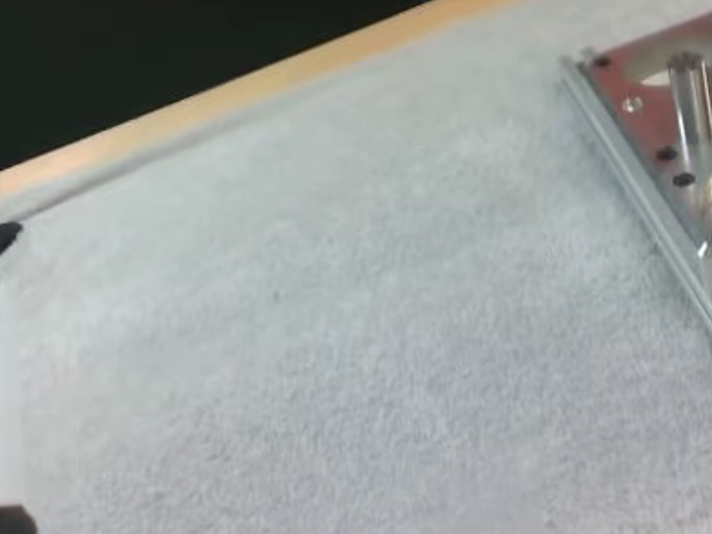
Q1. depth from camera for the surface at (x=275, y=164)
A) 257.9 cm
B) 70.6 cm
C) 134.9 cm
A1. B

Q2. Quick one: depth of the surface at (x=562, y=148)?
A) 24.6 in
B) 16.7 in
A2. A

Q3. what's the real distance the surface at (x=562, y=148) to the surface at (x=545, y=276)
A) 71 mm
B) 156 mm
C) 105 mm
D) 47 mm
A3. C

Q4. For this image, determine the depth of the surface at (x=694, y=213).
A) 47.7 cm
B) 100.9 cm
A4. A

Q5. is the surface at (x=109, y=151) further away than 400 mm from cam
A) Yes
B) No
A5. A

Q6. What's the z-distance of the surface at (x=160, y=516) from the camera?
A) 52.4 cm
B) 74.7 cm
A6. A

